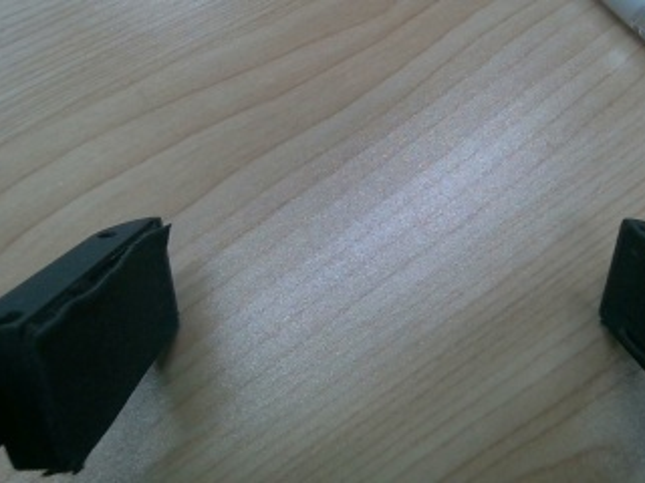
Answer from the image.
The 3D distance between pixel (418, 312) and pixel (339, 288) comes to 1.9 centimetres.
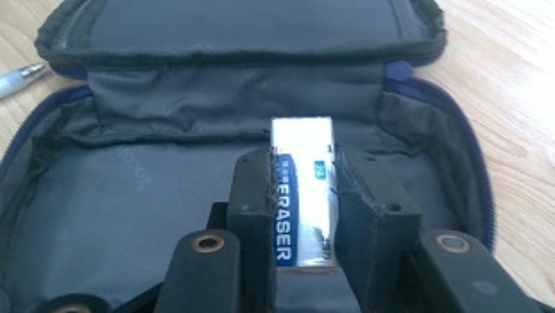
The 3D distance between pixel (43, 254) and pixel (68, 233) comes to 1.3 centimetres.
